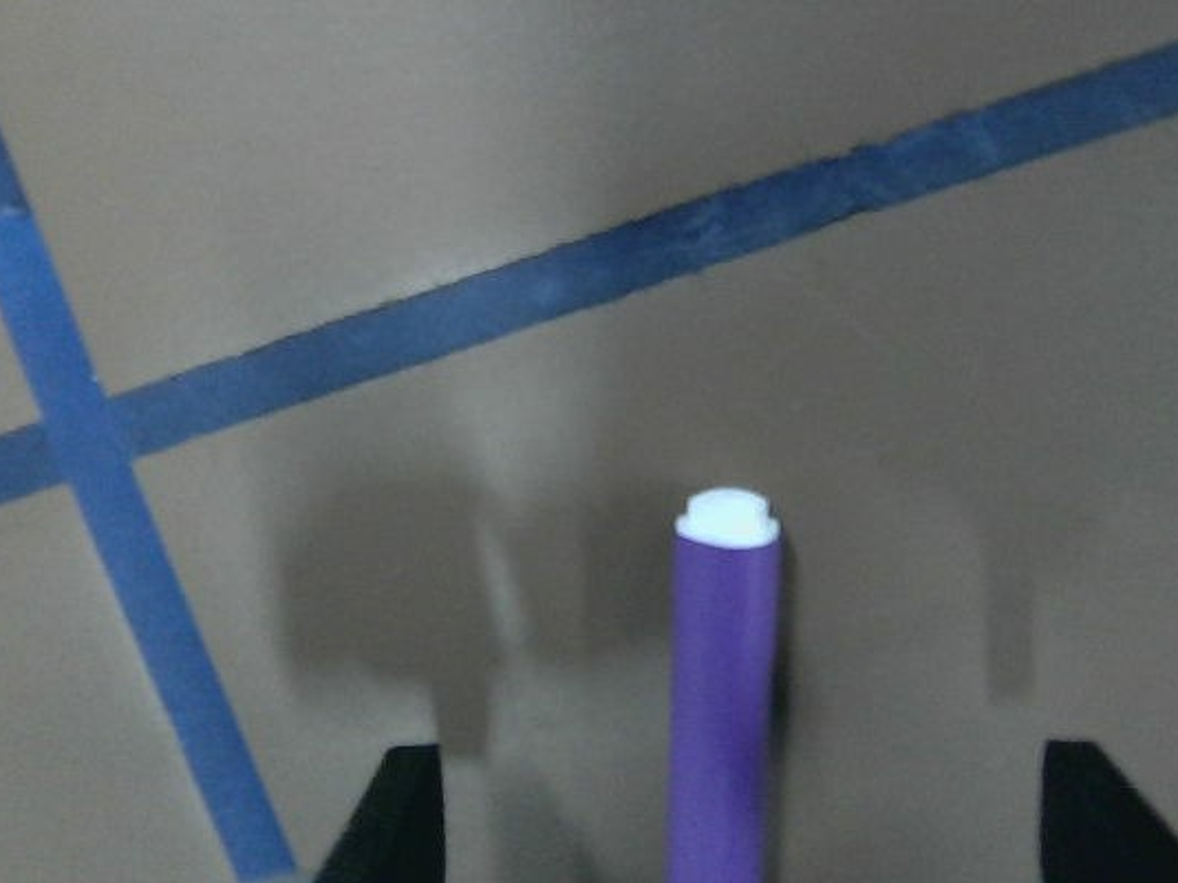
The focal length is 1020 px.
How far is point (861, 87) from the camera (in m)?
0.152
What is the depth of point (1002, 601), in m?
0.162
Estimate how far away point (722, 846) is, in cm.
15.9
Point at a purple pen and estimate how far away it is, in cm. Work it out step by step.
Position in the image: (729, 533)
Opposite edges: (671, 702), (768, 704)
Size in pixels = sqrt((768 - 671)**2 + (704 - 702)**2) = 97 px
Real size ~ 1.5 cm
Distance = focal length * real size / size in pixels = 1020 * 1.5 / 97 = 15.8 cm
